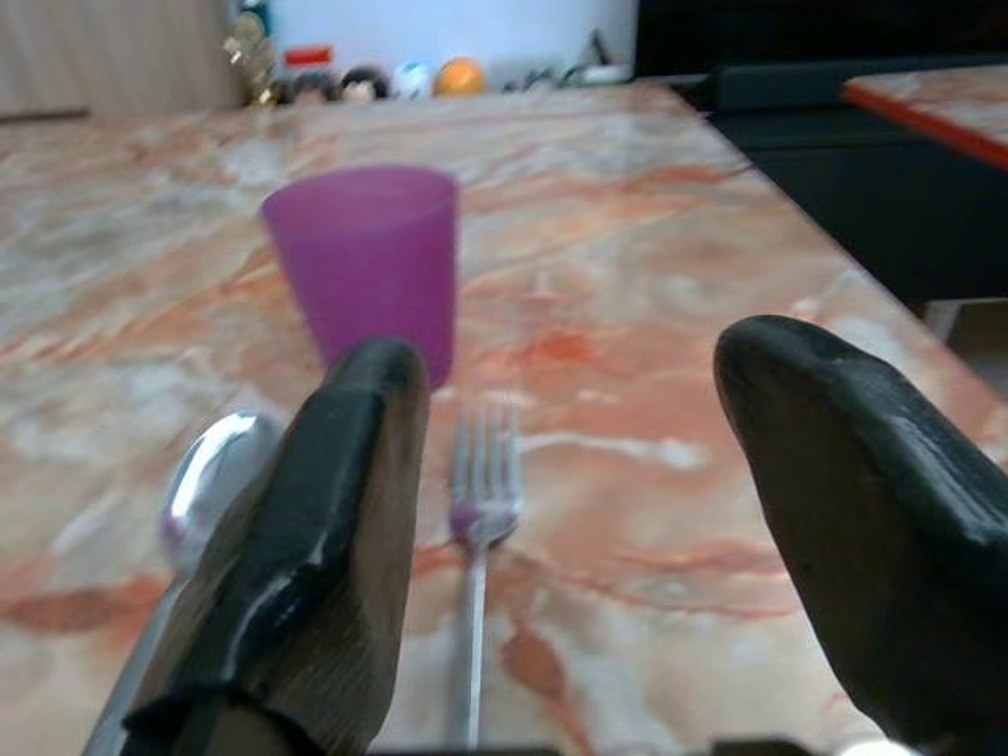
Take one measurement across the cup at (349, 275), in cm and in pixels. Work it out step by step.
True size ≈ 6.1 cm
Edge pixels: (286, 274), (454, 277)
Apparent size = sqrt((454 - 286)^2 + (277 - 274)^2) = 168 px
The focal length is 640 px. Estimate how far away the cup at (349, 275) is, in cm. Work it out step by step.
Distance = focal length * true size / apparent size = 640 * 6.1 / 168 = 23.2 cm
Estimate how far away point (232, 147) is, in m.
0.65
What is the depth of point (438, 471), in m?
0.23
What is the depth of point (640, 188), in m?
0.47
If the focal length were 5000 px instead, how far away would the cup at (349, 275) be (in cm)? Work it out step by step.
Distance = focal length * true size / apparent size = 5000 * 6.1 / 168 = 181.5 cm
